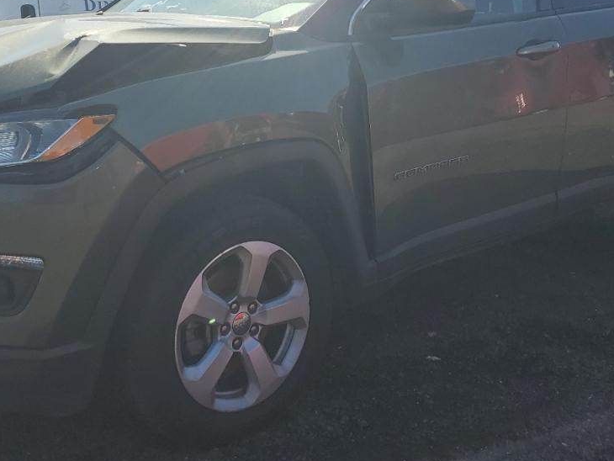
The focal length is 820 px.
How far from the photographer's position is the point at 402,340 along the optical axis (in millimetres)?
3642

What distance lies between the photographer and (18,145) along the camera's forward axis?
2212 millimetres

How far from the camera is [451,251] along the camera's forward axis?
3396 mm

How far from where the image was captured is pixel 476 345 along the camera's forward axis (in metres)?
3.60

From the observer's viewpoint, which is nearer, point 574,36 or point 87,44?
point 87,44

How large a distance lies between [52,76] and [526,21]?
218cm

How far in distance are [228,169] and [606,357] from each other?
193 cm

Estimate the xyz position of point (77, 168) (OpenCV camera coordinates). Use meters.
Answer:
(-0.63, -0.17, 2.22)

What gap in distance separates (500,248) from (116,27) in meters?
3.01

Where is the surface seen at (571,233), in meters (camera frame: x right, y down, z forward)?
(1.67, 0.01, 5.30)

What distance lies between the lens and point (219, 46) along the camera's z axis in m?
2.57

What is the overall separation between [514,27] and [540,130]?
0.47 m

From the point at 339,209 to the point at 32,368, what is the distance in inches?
45.2

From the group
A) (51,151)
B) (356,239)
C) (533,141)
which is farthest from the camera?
(533,141)

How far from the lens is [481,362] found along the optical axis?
135 inches

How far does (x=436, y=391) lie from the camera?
3.19 metres

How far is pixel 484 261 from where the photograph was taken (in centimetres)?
469

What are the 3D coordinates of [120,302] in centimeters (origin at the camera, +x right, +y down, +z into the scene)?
(-54, 21, 238)

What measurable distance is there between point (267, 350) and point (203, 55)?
103 centimetres

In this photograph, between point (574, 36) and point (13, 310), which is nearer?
point (13, 310)

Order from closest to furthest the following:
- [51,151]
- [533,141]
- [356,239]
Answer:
[51,151] < [356,239] < [533,141]

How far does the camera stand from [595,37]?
3849mm

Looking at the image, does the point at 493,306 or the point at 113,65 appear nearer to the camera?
the point at 113,65
